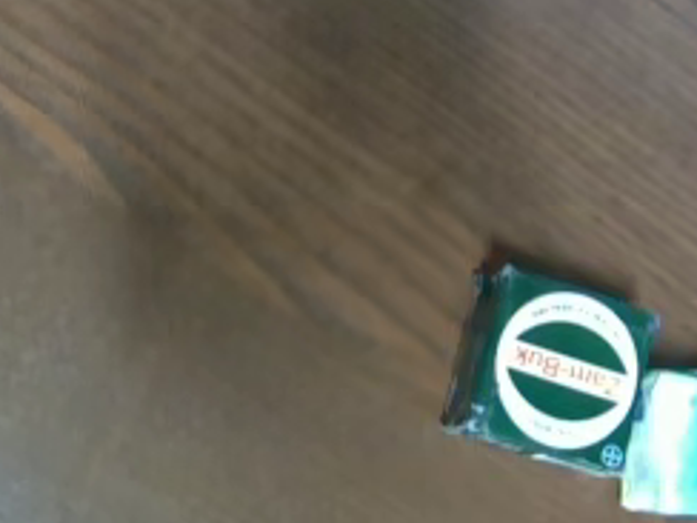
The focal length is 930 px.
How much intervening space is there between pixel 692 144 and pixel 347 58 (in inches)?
5.87

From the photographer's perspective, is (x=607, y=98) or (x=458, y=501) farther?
(x=607, y=98)

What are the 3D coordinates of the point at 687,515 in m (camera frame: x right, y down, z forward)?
(0.131, 0.101, 0.386)

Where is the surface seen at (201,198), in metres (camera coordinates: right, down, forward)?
(-0.055, -0.023, 0.345)

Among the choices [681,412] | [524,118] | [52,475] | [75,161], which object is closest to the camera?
[52,475]

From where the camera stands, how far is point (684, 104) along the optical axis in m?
0.419

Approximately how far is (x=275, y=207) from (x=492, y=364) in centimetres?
9.7

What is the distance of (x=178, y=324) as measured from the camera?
1.095 feet

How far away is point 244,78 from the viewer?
0.359m

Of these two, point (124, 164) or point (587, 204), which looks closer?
point (124, 164)

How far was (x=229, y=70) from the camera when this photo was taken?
358 millimetres

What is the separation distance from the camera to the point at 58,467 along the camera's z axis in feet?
1.019

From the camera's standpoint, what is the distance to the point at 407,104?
37.9 cm

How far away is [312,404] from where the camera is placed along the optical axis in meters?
0.345

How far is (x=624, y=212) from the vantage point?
15.77 inches

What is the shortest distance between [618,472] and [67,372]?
20.5cm

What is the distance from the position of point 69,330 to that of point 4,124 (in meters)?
0.079

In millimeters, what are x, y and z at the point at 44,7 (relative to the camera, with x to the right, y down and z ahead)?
(-113, -94, 339)

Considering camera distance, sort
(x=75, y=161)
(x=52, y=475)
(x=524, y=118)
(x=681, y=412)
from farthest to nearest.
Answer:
1. (x=524, y=118)
2. (x=681, y=412)
3. (x=75, y=161)
4. (x=52, y=475)

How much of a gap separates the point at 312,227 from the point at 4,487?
0.488 feet

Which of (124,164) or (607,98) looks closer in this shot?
(124,164)

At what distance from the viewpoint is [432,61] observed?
38.6cm

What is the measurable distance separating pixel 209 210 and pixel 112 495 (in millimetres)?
111
